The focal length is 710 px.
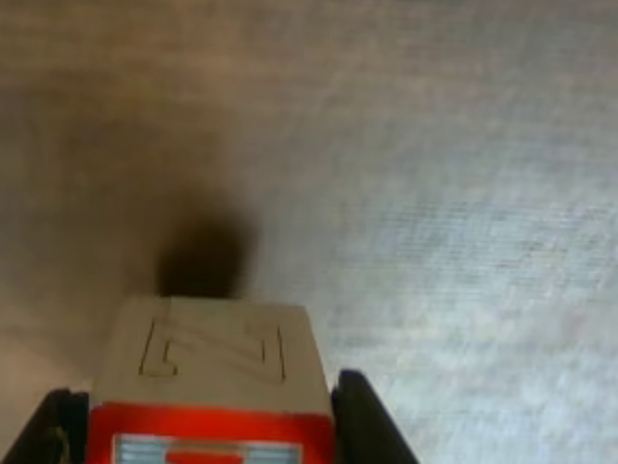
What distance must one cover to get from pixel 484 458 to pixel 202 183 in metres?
0.086

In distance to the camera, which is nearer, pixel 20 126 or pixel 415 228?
pixel 20 126

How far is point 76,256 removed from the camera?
11.2 centimetres

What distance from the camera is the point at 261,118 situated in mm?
108

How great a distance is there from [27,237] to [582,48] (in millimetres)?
92

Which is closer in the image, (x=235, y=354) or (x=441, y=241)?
(x=235, y=354)

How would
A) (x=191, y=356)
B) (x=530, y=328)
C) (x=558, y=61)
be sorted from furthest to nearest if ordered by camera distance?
(x=530, y=328) → (x=558, y=61) → (x=191, y=356)

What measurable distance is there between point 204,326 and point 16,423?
0.163 ft

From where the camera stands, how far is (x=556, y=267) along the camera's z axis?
0.441ft

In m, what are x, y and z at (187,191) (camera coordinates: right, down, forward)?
(-0.020, -0.006, 0.111)

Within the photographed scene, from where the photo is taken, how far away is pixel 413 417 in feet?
0.474

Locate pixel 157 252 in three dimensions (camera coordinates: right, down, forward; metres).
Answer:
(-0.025, 0.003, 0.115)

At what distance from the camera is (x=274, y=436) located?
0.084 meters

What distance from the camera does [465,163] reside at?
12.0cm

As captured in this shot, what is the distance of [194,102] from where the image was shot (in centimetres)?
10.4

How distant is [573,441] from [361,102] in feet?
0.293

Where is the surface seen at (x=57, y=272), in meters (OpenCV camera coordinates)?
(-0.041, 0.007, 0.112)

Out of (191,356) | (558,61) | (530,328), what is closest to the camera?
(191,356)

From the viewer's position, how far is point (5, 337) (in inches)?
4.55

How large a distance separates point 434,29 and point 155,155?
4.6cm

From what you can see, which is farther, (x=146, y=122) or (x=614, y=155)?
(x=614, y=155)

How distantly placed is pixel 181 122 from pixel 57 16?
0.024 m

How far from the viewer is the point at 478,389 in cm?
14.4
